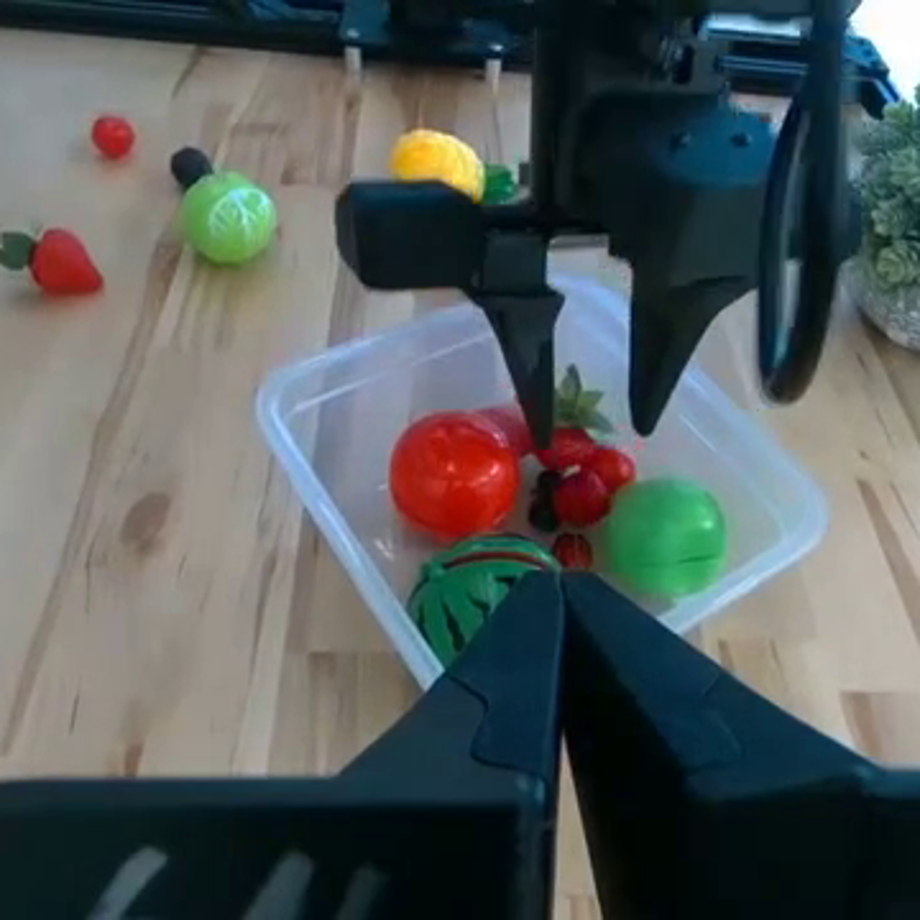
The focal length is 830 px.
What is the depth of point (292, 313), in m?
0.477
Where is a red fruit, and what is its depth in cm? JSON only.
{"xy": [111, 129], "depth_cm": 54.8}
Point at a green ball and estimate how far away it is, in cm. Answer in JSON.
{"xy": [231, 218], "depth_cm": 47.5}
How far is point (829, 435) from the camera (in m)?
0.459
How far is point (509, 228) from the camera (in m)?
0.281
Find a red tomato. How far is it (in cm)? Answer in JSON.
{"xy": [453, 471], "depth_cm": 34.9}
